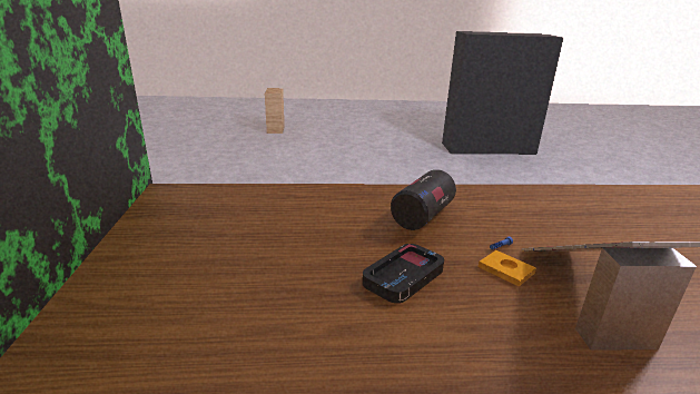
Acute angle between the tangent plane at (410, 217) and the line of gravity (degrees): 0
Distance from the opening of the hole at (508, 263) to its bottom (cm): 0.7
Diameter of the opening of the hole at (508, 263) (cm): 2.3
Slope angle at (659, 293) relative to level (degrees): 90
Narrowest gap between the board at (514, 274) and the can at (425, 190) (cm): 10.5
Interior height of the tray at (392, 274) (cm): 0.8
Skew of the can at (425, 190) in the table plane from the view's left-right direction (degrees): 56
